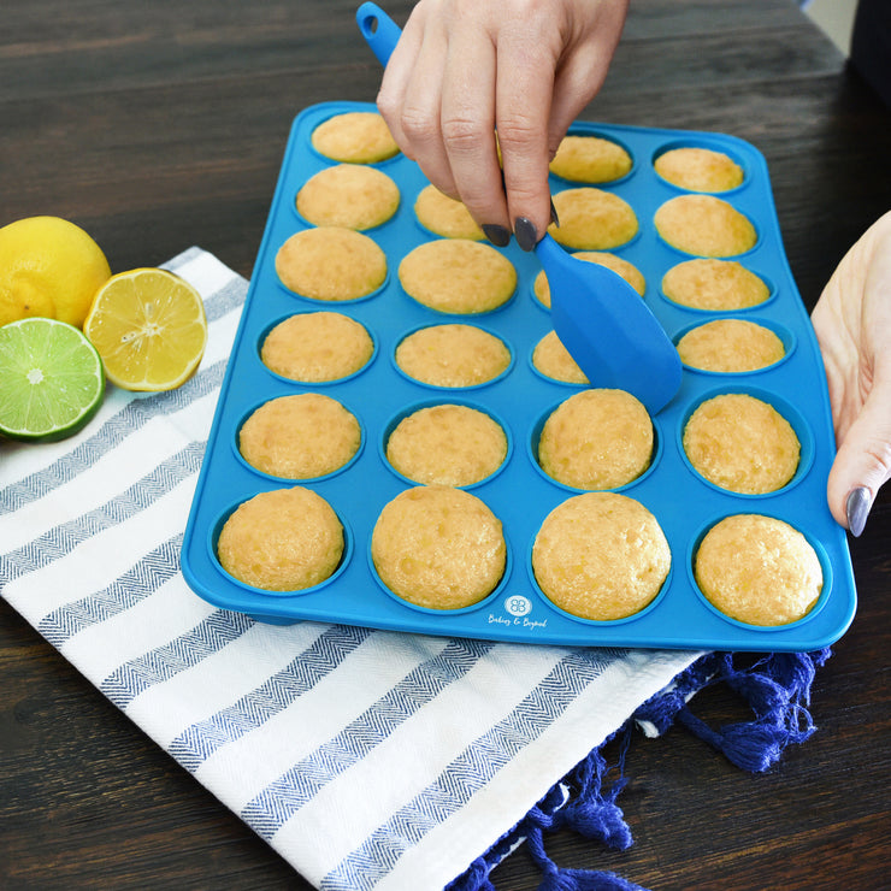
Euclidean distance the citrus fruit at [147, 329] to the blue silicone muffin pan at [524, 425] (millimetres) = 165
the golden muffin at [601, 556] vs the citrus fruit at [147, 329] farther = citrus fruit
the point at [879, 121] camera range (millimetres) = 722
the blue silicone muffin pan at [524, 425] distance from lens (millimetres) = 535
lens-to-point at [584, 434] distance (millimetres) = 517
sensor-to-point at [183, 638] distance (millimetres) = 493
